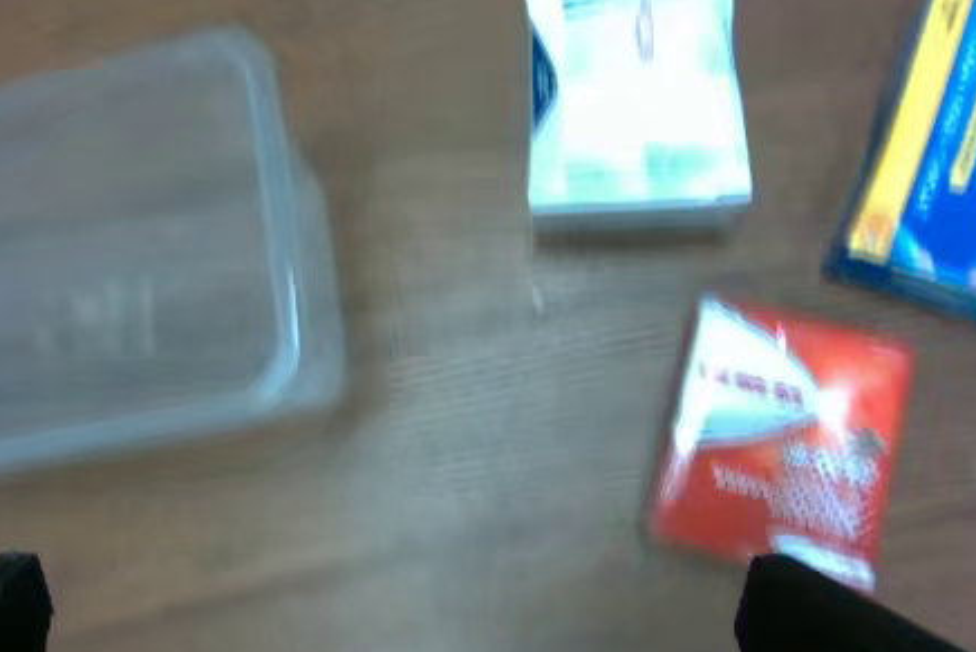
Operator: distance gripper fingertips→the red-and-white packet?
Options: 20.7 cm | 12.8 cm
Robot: 20.7 cm
